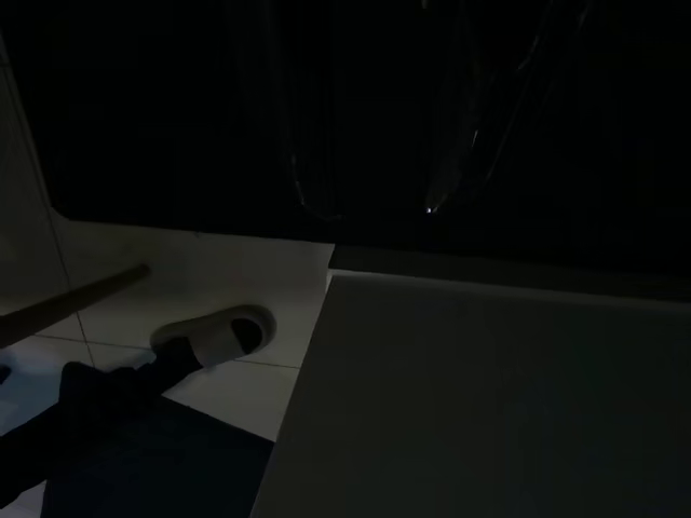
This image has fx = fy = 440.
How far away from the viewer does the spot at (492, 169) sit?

7.7 centimetres.

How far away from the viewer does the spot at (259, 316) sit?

76.2 centimetres.

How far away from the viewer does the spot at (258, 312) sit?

76.4 centimetres.

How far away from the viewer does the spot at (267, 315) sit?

77.0 centimetres.

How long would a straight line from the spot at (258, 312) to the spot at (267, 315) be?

Estimated: 1.7 centimetres.

